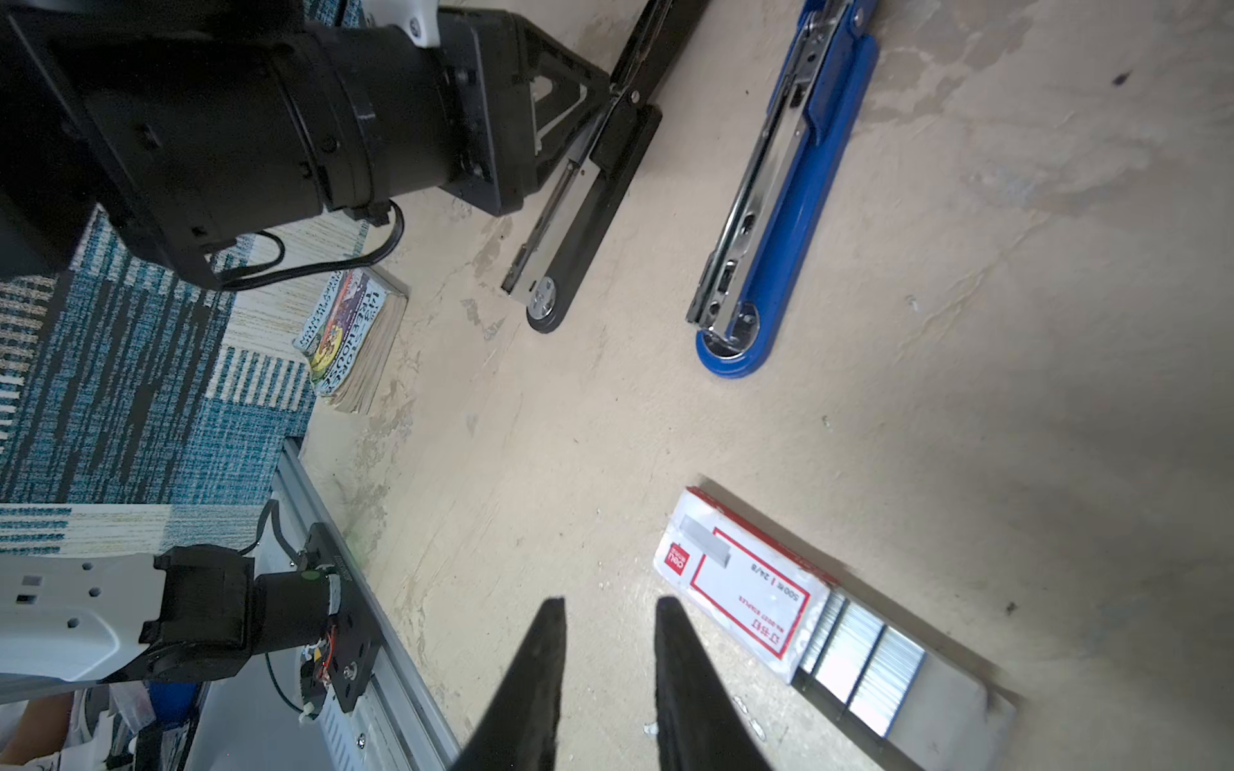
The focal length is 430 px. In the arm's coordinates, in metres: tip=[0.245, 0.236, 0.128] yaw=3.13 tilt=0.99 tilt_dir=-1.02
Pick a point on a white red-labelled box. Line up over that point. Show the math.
White red-labelled box: pixel (756, 587)
Going straight down, the gripper lands at: (772, 584)
Gap right in the picture ≈ -0.007 m
Gap up in the picture ≈ -0.001 m
Picture right, in the arm's axes = (cos(yaw), sin(yaw)) = (cos(3.13), sin(3.13)) = (-1.000, 0.012)
Picture up, in the arm's axes = (-sin(yaw), cos(yaw)) = (-0.012, -1.000)
Move = gap right × picture right + gap up × picture up = -0.007 × (-1.000, 0.012) + (-0.001) × (-0.012, -1.000) = (0.007, 0.001) m
New position = tip + move = (0.245, 0.236) + (0.007, 0.001) = (0.252, 0.237) m
Distance to move = √(0.007² + 0.001²) = 0.007 m
Lined up before moving (within 0.02 m)? 0.007 < 0.02, so yes
